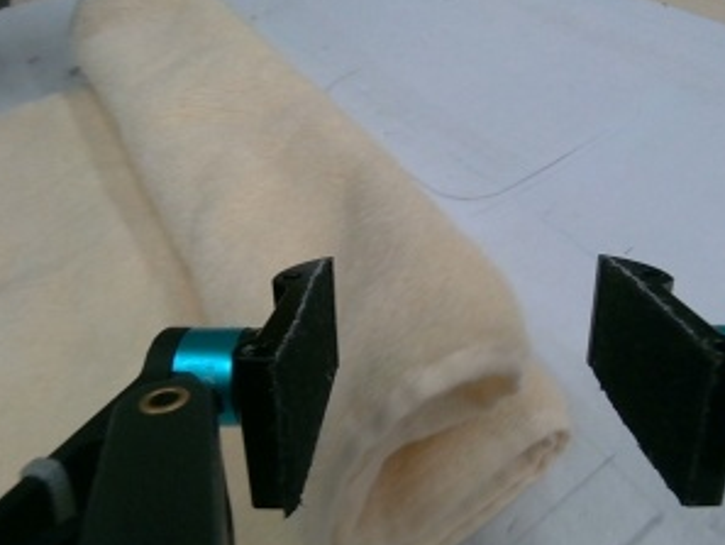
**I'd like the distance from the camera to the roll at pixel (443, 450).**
124 millimetres

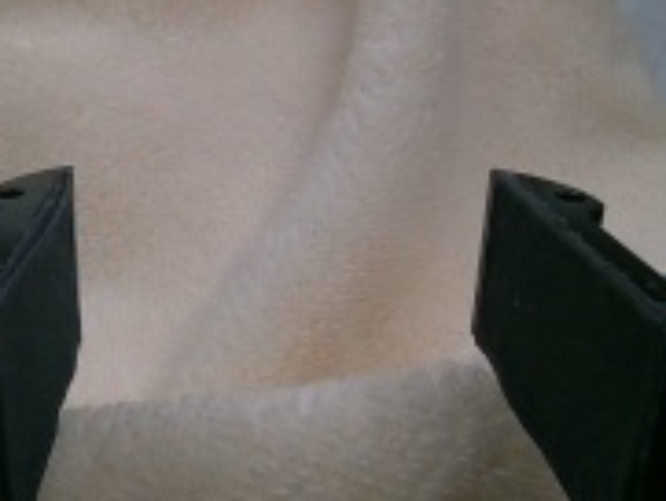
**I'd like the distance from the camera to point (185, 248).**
187 millimetres

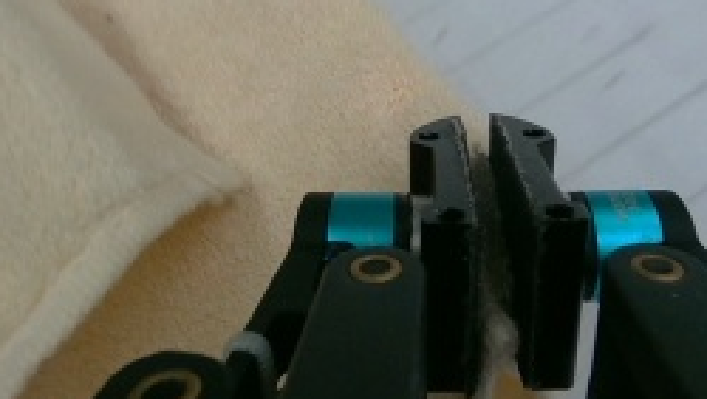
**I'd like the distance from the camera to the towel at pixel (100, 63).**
169 millimetres

